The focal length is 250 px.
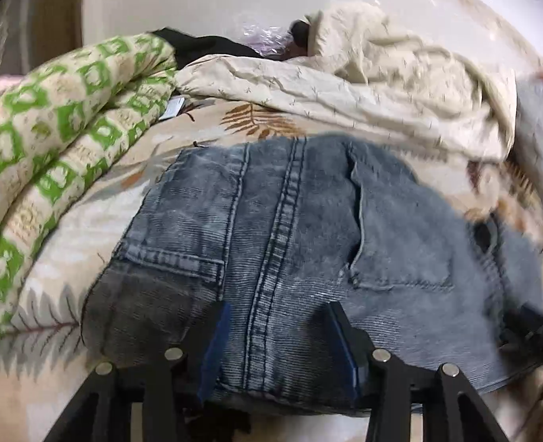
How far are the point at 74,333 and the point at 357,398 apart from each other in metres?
0.161

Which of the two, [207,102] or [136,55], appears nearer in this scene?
[136,55]

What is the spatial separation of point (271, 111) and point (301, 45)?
0.784ft

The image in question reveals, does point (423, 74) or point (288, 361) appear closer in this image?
point (288, 361)

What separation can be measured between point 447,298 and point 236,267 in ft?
0.496

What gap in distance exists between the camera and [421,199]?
214 mm

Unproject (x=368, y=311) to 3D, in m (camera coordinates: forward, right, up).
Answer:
(0.117, 0.052, -0.048)

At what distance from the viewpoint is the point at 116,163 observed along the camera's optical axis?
9.63 inches

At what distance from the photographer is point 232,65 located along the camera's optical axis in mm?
381

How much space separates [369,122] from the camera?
1.249ft

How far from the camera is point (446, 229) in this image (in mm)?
197

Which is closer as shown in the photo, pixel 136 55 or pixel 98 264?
pixel 98 264

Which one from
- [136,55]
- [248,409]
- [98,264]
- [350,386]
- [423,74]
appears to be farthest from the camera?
[423,74]

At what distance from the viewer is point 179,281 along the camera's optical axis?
11.5 cm

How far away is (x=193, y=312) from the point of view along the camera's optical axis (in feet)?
0.348

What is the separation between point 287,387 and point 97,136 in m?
0.288

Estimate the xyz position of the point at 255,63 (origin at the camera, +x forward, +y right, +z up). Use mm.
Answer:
(380, -30, 288)

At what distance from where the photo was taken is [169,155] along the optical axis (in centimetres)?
25.8

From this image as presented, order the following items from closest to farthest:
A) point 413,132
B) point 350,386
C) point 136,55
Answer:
point 350,386
point 136,55
point 413,132

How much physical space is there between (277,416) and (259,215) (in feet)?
0.370

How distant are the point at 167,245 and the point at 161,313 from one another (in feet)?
0.123

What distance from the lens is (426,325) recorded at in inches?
4.60

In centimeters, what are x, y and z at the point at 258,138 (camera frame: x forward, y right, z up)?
(30.7, -1.7, 10.8)
